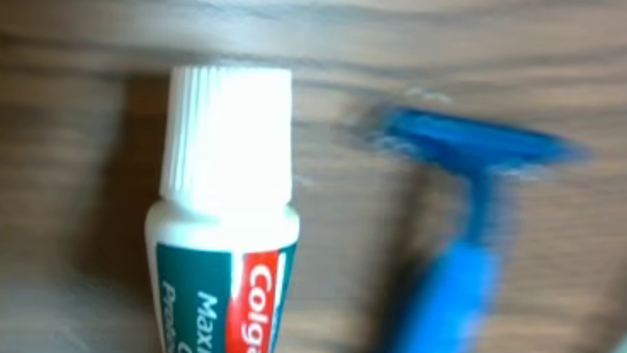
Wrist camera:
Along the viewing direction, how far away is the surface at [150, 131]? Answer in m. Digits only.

0.099

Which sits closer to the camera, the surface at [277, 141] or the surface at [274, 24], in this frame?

surface at [277, 141]

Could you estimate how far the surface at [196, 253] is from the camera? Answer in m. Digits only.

0.065

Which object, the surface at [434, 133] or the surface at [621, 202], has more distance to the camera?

surface at [621, 202]

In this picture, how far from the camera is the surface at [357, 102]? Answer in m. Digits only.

0.113

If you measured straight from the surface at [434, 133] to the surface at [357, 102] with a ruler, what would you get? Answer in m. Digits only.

0.018

